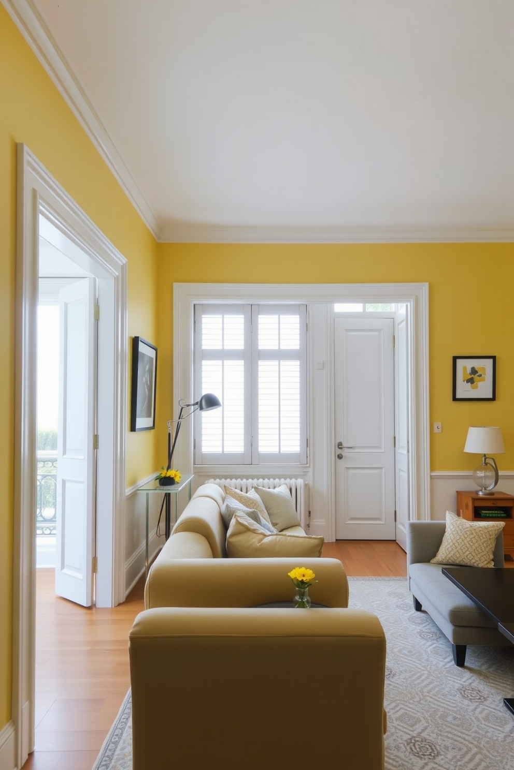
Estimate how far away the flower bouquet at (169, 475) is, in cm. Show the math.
Opposite edges: (156, 476), (181, 476)
Physical size ≈ 19.6 cm
Size in the image = 181 - 156 = 25 px
Focal length ≈ 520 px
Distance = focal length × physical size / size in the image = 520 × 19.6 / 25 = 407.7 cm
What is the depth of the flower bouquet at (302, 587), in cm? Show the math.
Opposite edges: (299, 567), (307, 608)
Physical size ≈ 14.4 cm
Size in the image = √((307 - 299)² + (608 - 567)²) = 42 px
Distance = focal length × physical size / size in the image = 520 × 14.4 / 42 = 178.3 cm
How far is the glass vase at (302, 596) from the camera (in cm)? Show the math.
Opposite edges: (302, 588), (302, 608)
Physical size ≈ 6.9 cm
Size in the image = 608 - 588 = 20 px
Distance = focal length × physical size / size in the image = 520 × 6.9 / 20 = 179.4 cm
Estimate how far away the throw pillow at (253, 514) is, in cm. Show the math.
Opposite edges: (221, 515), (259, 515)
Physical size ≈ 22.5 cm
Size in the image = 259 - 221 = 38 px
Distance = focal length × physical size / size in the image = 520 × 22.5 / 38 = 307.9 cm
